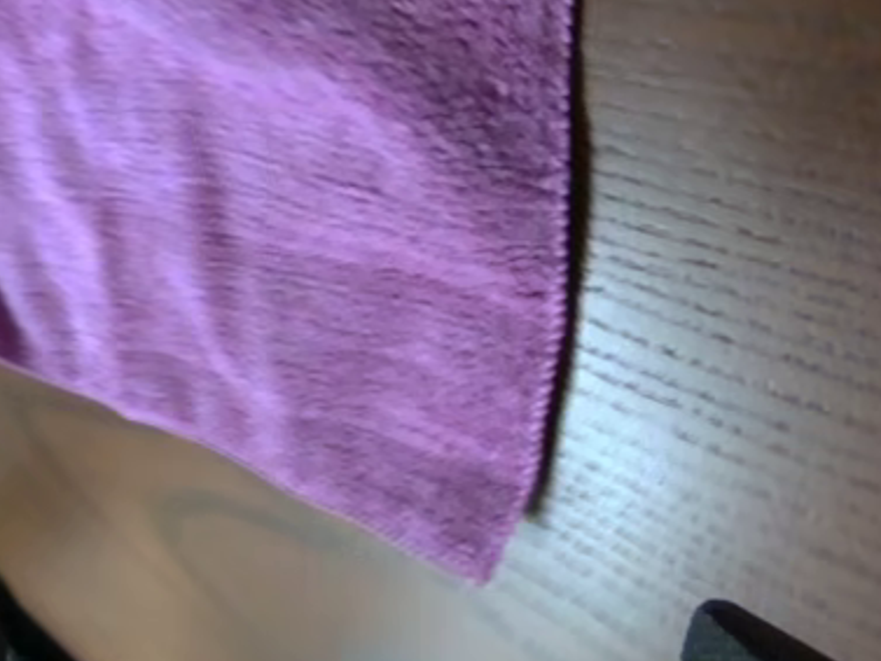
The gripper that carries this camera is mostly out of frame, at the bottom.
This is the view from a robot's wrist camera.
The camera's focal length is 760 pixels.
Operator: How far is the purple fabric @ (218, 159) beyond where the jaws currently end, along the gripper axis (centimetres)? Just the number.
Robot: 12.5
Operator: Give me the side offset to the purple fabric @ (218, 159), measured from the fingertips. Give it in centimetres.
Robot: 3.0 left
